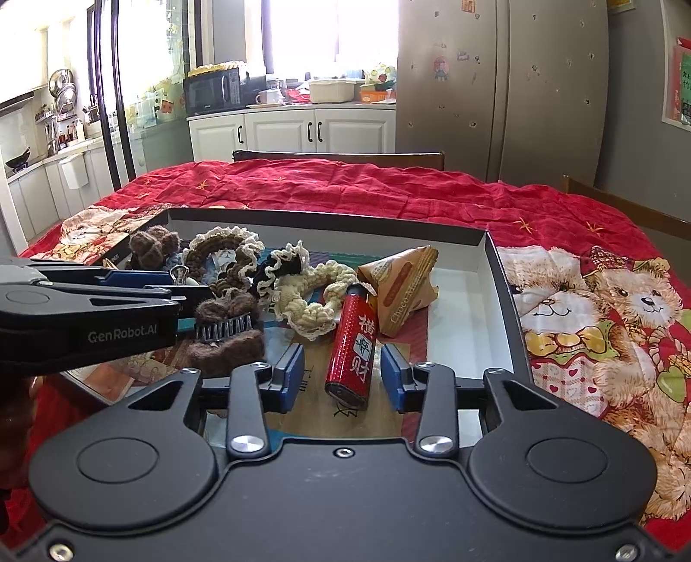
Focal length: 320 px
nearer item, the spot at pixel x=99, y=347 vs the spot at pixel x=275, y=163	spot at pixel x=99, y=347
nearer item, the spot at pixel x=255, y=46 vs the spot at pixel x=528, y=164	spot at pixel x=528, y=164
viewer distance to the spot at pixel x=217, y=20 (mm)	1681
